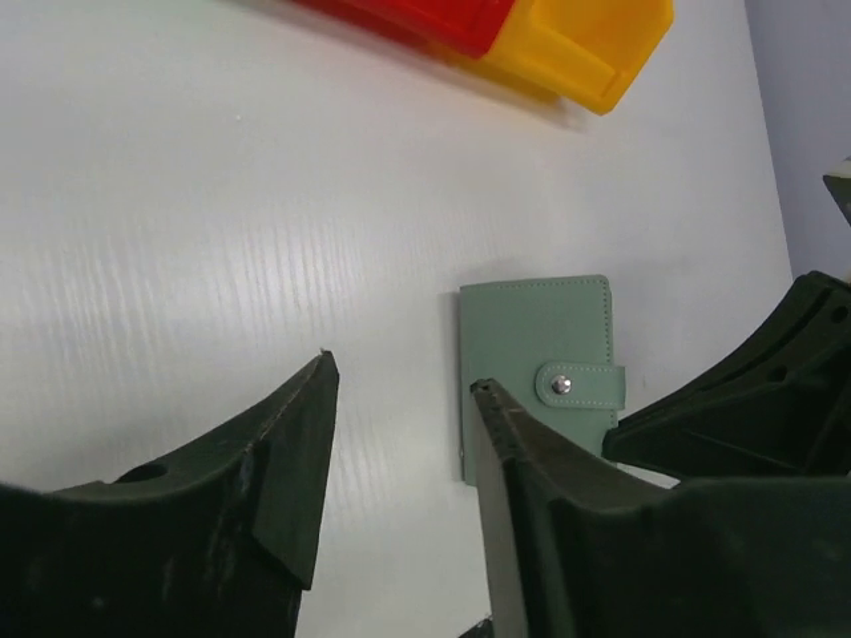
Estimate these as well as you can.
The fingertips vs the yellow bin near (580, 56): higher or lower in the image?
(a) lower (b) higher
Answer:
(a) lower
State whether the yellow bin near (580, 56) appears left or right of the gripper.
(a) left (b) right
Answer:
(b) right
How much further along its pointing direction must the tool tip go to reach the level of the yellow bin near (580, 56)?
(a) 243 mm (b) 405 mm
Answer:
(a) 243 mm
